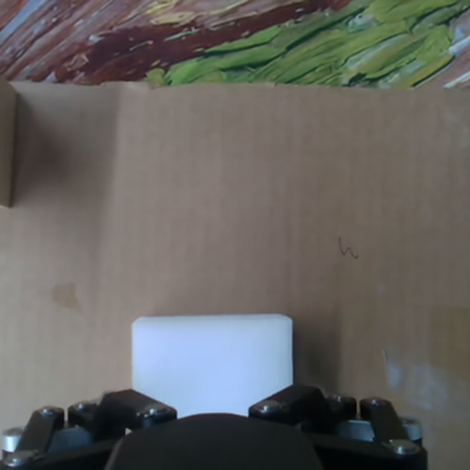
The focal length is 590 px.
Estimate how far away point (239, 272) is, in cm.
28.4
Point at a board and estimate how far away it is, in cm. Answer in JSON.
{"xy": [325, 196], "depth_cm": 28.7}
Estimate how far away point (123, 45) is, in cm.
29.5
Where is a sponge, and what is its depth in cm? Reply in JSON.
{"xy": [212, 359], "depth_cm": 24.7}
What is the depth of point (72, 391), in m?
0.280
